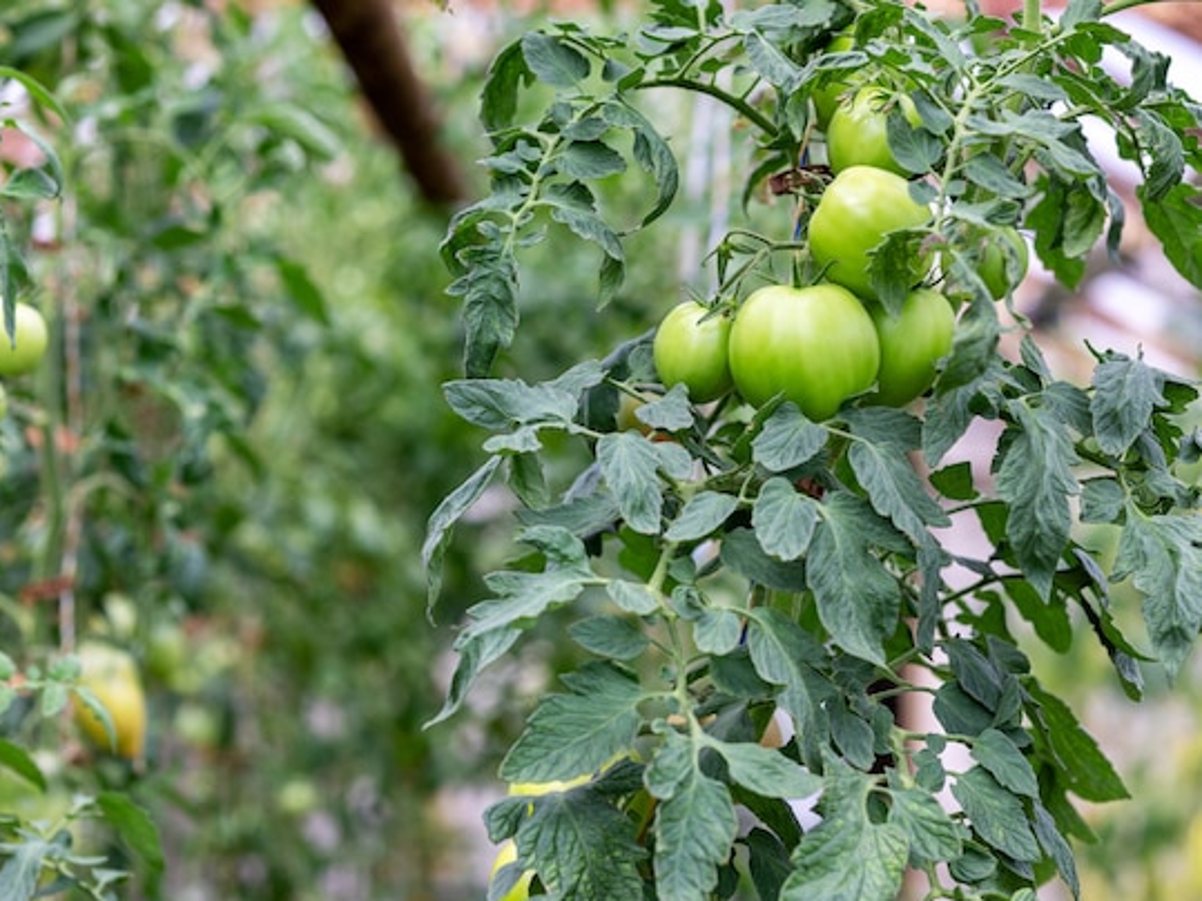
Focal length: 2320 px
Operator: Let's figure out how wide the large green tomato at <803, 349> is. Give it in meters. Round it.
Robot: It's about 0.07 m across.
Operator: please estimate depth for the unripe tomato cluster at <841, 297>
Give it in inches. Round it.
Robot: About 46 in.
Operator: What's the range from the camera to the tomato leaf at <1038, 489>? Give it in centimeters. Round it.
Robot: Maybe 112 cm.
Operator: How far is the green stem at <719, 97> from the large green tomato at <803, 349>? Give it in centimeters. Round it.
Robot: Looks like 17 cm.
